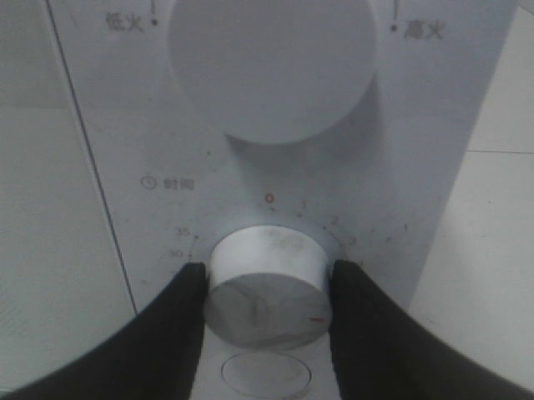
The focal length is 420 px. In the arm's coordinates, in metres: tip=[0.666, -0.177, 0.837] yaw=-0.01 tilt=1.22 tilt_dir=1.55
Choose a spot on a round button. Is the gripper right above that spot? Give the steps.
Round button: at (264, 372)
Going straight down, the gripper lands at: (267, 291)
Gap right in the image ≈ 0.002 m
Gap up in the image ≈ 0.005 m (measured in the arm's xy plane; from this camera angle, the point appears below the landing spot)
Image right, in the arm's axes = (cos(yaw), sin(yaw)) = (cos(-0.01), sin(-0.01)) = (1.000, -0.010)
Image up, in the arm's axes = (-sin(yaw), cos(yaw)) = (0.010, 1.000)
Move = gap right · image right + gap up · image up = 0.002 · (1.000, -0.010) + 0.005 · (0.010, 1.000) = (0.002, 0.005) m
Target = tip + move = (0.666, -0.177) + (0.002, 0.005) = (0.668, -0.172) m
Distance to move = √(0.002² + 0.005²) = 0.005 m
Lined up (within 0.02 m)? 0.005 < 0.02, so yes
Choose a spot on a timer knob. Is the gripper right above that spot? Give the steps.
Timer knob: at (264, 292)
Going straight down, the gripper lands at: (267, 291)
Gap right in the image ≈ -0.001 m
Gap up in the image ≈ -0.006 m
Image right, in the arm's axes = (cos(yaw), sin(yaw)) = (cos(-0.01), sin(-0.01)) = (1.000, -0.010)
Image up, in the arm's axes = (-sin(yaw), cos(yaw)) = (0.010, 1.000)
Move = gap right · image right + gap up · image up = -0.001 · (1.000, -0.010) + (-0.006) · (0.010, 1.000) = (-0.001, -0.006) m
Target = tip + move = (0.666, -0.177) + (-0.001, -0.006) = (0.665, -0.183) m
Distance to move = √((-0.001)² + (-0.006)²) = 0.006 m
Lined up (within 0.02 m)? 0.006 < 0.02, so yes
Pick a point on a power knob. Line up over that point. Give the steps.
Power knob: at (272, 66)
Going straight down, the gripper lands at: (267, 291)
Gap right in the image ≈ -0.002 m
Gap up in the image ≈ -0.002 m
Image right, in the arm's axes = (cos(yaw), sin(yaw)) = (cos(-0.01), sin(-0.01)) = (1.000, -0.010)
Image up, in the arm's axes = (-sin(yaw), cos(yaw)) = (0.010, 1.000)
Move = gap right · image right + gap up · image up = -0.002 · (1.000, -0.010) + (-0.002) · (0.010, 1.000) = (-0.002, -0.002) m
Target = tip + move = (0.666, -0.177) + (-0.002, -0.002) = (0.664, -0.179) m
Distance to move = √((-0.002)² + (-0.002)²) = 0.003 m
Already lined up (within 0.02 m)? 0.003 < 0.02, so yes
